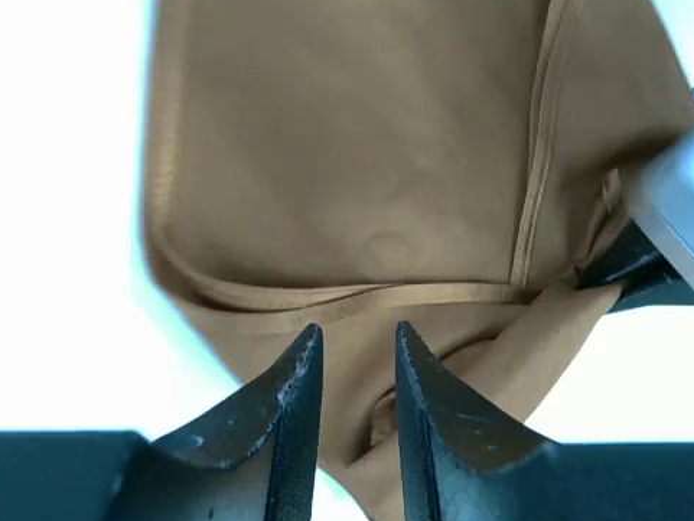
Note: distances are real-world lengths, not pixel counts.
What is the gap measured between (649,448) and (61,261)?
0.206m

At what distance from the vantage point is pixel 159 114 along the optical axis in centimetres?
20.9

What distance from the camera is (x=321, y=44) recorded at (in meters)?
0.224

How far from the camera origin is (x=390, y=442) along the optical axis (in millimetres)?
229

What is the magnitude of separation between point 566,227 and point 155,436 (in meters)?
0.196

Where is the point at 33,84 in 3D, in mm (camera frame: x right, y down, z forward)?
(-108, -61, 196)

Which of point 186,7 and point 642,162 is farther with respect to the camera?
point 642,162

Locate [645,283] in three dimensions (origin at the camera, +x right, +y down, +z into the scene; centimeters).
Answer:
(11.8, 0.9, 21.8)

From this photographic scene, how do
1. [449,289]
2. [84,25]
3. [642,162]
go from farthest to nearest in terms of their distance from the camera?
[642,162] > [449,289] > [84,25]

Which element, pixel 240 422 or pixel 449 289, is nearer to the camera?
pixel 240 422

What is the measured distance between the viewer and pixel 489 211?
0.249 meters

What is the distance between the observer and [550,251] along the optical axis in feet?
0.840

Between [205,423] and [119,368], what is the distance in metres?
0.137

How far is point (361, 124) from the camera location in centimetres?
23.1

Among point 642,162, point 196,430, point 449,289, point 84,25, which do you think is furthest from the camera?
point 642,162

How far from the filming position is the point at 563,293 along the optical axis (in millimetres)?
250

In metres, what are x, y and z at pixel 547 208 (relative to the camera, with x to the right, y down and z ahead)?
(0.091, -0.024, 0.254)

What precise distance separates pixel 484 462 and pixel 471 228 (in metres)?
0.186

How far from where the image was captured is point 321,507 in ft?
0.762

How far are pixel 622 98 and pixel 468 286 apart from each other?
119 mm

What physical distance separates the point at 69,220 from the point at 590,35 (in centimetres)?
23.8

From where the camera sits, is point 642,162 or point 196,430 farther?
point 642,162

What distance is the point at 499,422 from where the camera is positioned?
88mm
